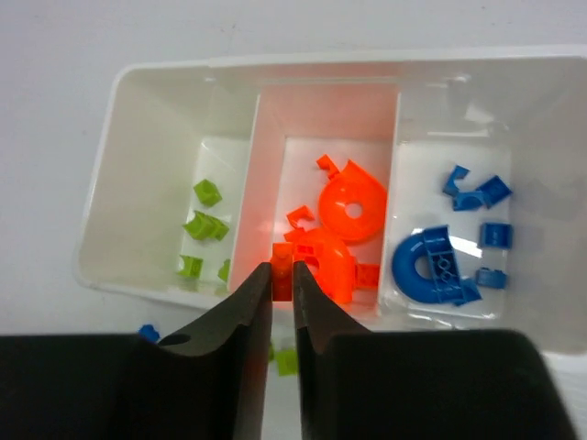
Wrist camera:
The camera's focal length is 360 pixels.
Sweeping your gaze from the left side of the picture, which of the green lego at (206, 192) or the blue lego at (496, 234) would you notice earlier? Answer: the green lego
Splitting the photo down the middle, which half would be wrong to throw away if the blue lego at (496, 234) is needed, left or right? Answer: right
